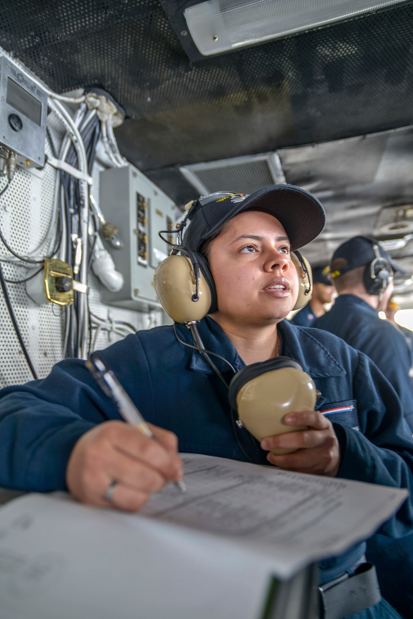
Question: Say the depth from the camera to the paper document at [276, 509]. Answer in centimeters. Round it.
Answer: 39 centimeters

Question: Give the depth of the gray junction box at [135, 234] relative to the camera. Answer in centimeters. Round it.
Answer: 124 centimeters

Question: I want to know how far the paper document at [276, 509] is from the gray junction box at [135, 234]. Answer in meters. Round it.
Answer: 0.97 meters

